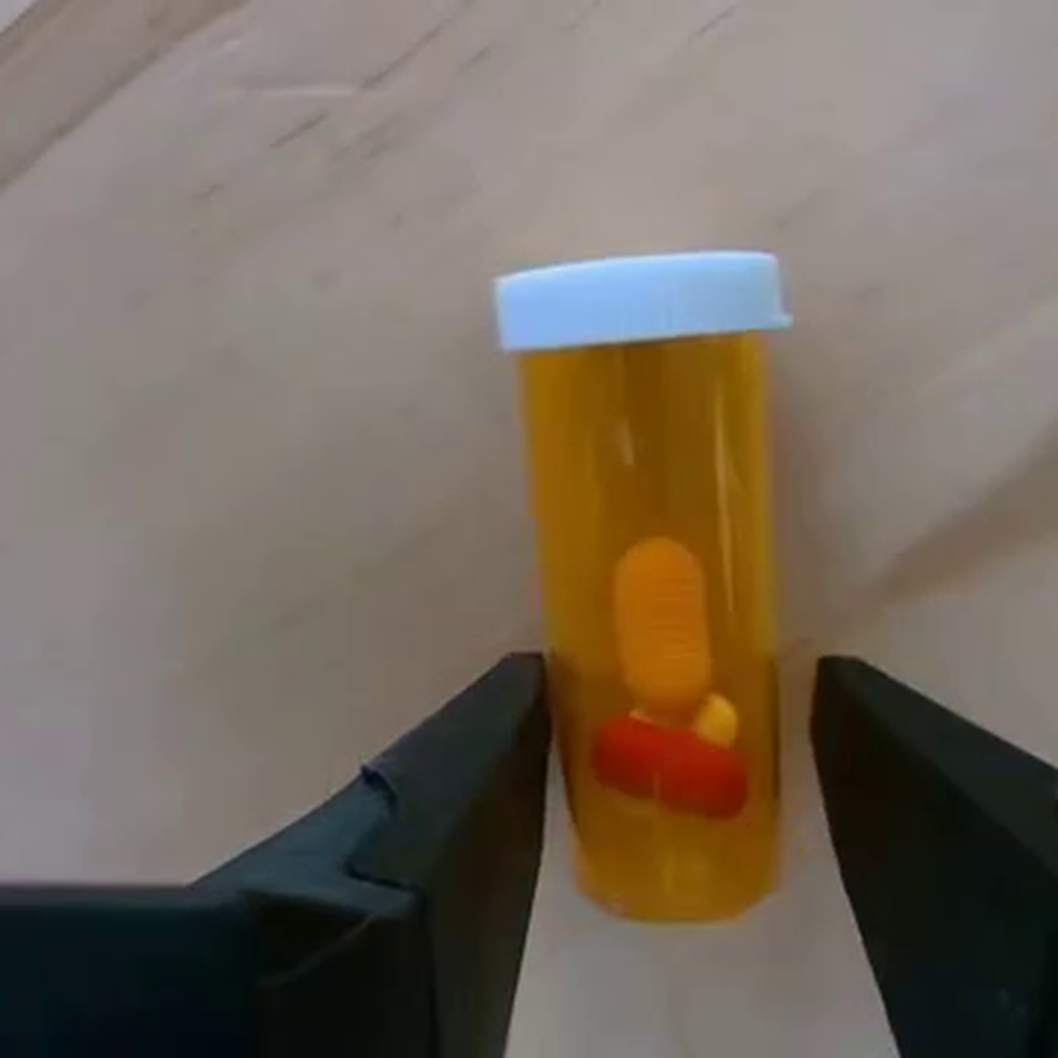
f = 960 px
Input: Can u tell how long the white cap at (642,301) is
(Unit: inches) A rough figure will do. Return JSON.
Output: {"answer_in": 1}
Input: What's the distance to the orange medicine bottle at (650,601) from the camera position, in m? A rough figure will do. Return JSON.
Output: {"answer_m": 0.09}
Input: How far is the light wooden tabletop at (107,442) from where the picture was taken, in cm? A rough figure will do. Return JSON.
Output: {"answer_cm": 11}
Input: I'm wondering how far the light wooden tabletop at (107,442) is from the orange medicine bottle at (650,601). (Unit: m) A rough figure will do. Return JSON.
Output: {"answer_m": 0.07}
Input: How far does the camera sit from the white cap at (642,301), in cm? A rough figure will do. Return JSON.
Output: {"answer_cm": 8}
